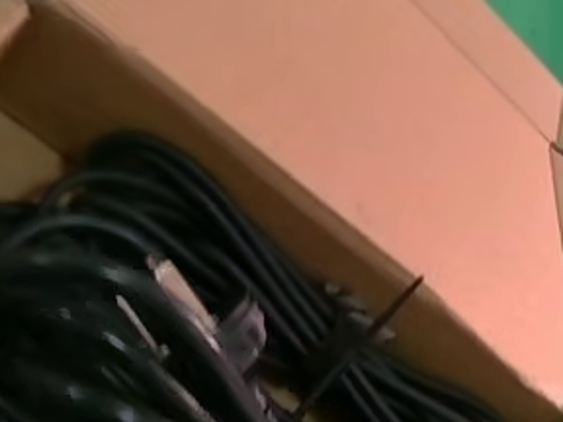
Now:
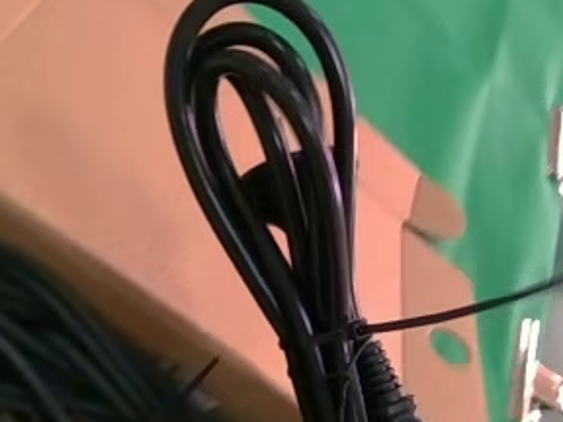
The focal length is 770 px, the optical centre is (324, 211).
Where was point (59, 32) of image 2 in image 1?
out of view
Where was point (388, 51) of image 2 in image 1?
out of view
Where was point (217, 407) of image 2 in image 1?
[392, 340]
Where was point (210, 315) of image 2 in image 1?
[386, 232]
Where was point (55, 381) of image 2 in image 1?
[212, 303]
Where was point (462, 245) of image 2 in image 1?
out of view
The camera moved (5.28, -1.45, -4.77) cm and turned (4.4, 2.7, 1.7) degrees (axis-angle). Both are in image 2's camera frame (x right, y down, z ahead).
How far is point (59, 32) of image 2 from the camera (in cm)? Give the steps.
In image 1: out of view, so can't triangulate
Depth by eye ≈ 32.6 cm
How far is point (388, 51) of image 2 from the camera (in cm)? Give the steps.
In image 1: out of view, so can't triangulate
Depth by eye ≈ 52.1 cm
